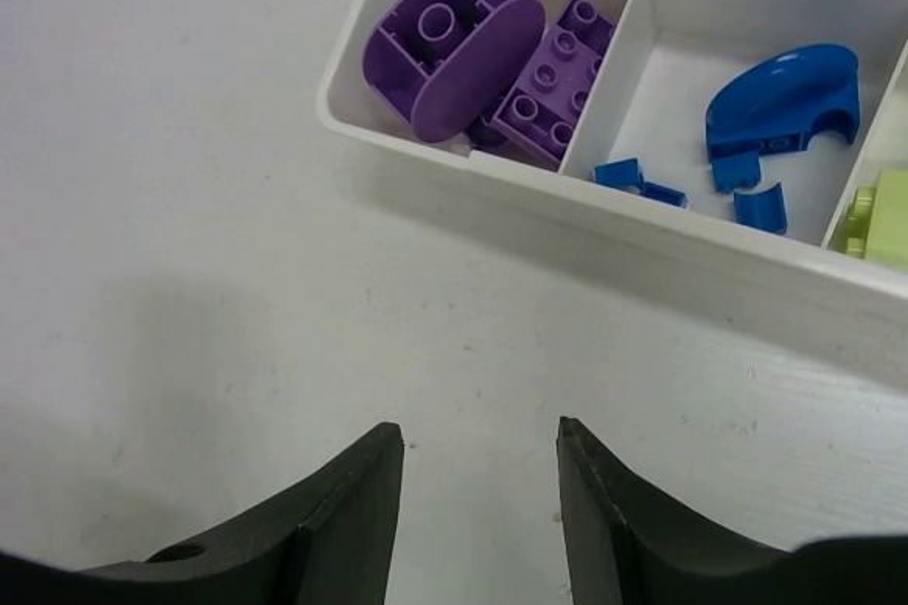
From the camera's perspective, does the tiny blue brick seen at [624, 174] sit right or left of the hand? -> right
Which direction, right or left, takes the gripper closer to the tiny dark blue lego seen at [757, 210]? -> right
